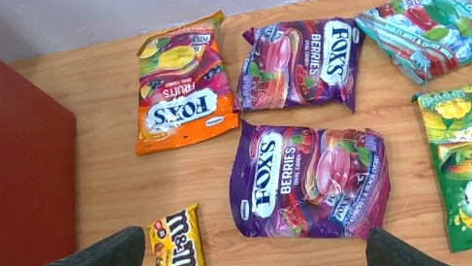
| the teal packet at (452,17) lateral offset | 8.2 in to the right |
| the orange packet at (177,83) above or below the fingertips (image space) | above |
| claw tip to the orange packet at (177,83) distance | 14.9 in |
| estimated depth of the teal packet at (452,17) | 16.3 in |
